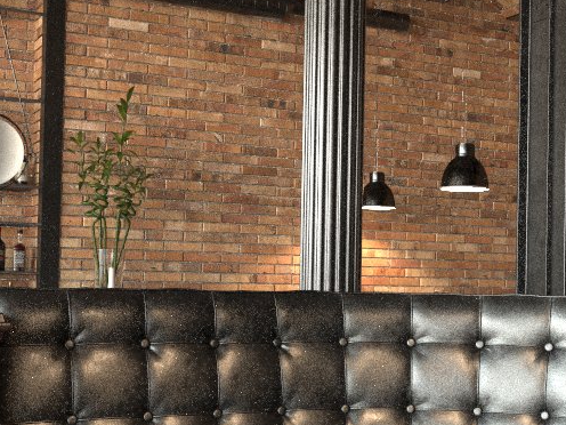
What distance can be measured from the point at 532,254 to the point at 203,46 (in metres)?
4.29

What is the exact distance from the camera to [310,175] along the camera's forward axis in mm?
3222

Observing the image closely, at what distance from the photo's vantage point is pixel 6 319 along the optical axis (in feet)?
7.60

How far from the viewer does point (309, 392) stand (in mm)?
2573

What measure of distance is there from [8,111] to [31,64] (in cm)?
37

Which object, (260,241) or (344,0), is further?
(260,241)

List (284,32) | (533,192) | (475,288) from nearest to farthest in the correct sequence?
(533,192) < (284,32) < (475,288)

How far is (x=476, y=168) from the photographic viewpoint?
224 inches

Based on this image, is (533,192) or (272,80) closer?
(533,192)

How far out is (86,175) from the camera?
668cm

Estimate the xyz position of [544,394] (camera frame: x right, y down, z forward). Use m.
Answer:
(0.66, 0.46, 2.51)

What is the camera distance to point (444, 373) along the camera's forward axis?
8.53 ft

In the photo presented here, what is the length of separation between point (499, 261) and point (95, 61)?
3.68 metres

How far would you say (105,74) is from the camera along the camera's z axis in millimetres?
7048

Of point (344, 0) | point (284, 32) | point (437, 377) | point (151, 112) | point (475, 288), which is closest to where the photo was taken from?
point (437, 377)

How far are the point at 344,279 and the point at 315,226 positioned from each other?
189mm

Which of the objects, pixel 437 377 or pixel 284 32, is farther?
pixel 284 32

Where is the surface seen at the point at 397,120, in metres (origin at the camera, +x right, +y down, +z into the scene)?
(0.91, -0.73, 8.04)

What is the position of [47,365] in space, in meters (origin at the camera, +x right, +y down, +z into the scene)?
(-0.53, 0.35, 2.32)

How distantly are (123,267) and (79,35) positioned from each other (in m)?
1.59

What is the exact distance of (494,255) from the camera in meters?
8.39

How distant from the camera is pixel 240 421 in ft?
8.16

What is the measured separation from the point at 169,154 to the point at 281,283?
4.15ft
